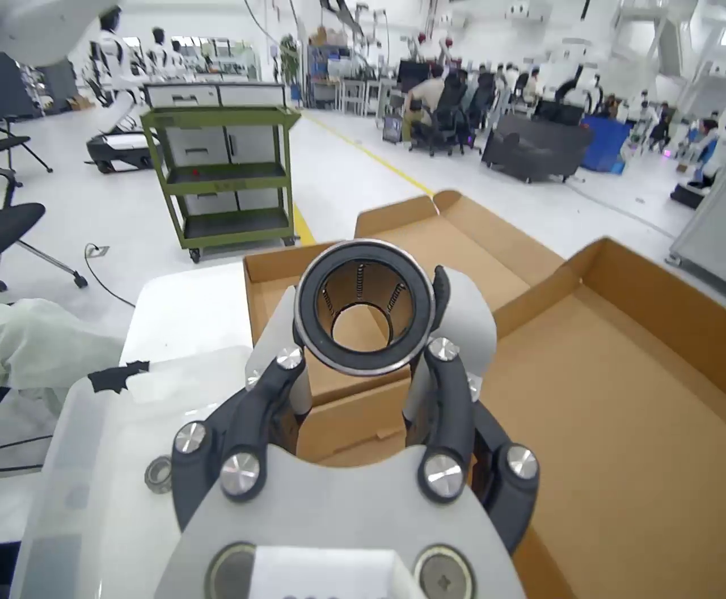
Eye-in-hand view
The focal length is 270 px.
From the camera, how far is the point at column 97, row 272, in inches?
Somewhere near 56.1 inches.
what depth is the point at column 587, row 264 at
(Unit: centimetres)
Roughly 26.9 centimetres from the viewpoint.
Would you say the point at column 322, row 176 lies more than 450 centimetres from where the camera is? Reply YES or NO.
NO
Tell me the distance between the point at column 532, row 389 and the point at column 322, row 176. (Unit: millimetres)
Best guess: 2724 millimetres.
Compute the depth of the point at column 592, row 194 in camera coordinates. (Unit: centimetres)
Its depth is about 286.4 centimetres.
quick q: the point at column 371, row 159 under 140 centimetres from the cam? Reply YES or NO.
NO
